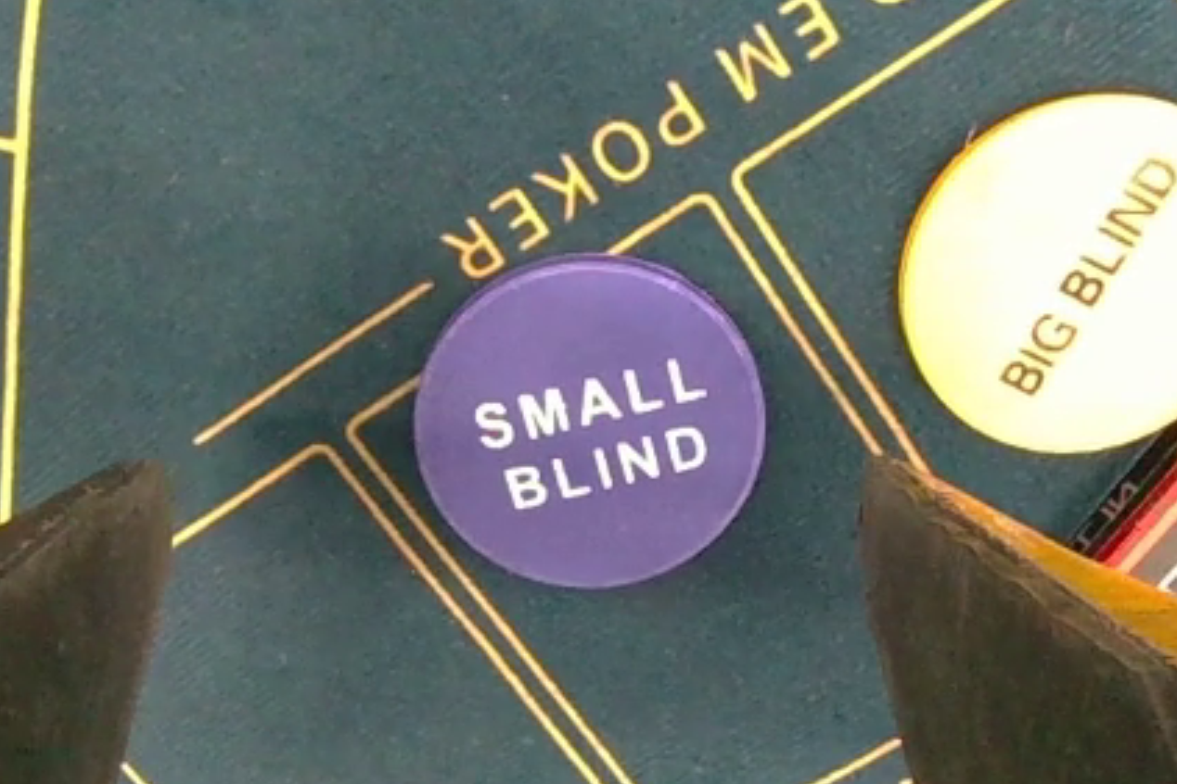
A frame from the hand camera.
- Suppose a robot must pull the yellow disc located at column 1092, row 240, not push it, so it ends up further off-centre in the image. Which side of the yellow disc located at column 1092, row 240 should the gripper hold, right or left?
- Right.
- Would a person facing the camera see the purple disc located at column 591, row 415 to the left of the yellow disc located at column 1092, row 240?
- No.
